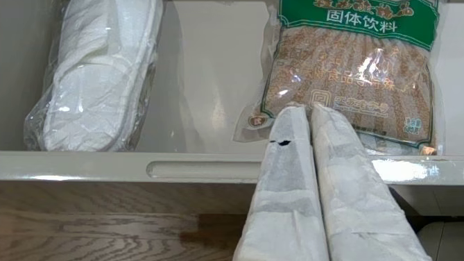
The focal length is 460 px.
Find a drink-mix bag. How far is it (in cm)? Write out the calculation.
Pixel: (354, 62)
Endpoints: (275, 18), (432, 47)
Size in the image = sqrt((432 - 275)^2 + (47 - 18)^2) = 160 px
Real size: about 19.0 cm
Depth = focal length * real size / size in the image = 460 * 19.0 / 160 = 54.6 cm
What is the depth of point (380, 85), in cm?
50.7
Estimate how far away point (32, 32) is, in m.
0.505
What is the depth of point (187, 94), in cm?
55.8
